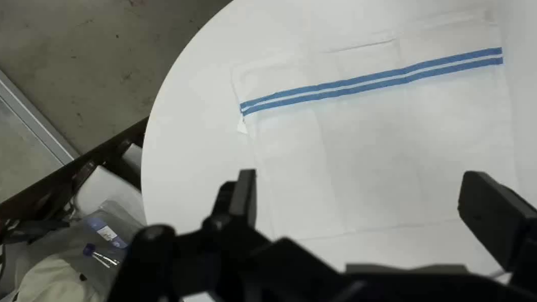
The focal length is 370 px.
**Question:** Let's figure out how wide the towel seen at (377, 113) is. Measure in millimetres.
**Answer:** 414 mm

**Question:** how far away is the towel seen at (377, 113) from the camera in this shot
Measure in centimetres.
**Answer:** 59.7 cm

